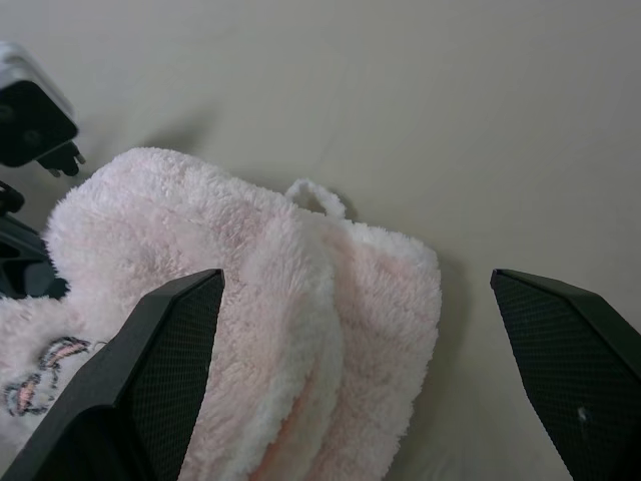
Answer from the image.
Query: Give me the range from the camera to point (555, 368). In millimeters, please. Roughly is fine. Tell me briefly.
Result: Estimated at 76 mm.
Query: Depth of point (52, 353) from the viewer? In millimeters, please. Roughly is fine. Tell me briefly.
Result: Maybe 133 mm.
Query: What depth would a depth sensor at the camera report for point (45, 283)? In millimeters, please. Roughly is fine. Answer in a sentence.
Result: It's about 146 mm away.
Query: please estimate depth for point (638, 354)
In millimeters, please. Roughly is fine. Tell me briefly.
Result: Looks like 61 mm.
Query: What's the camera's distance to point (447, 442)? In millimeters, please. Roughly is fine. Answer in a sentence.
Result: The camera is 117 mm from point (447, 442).
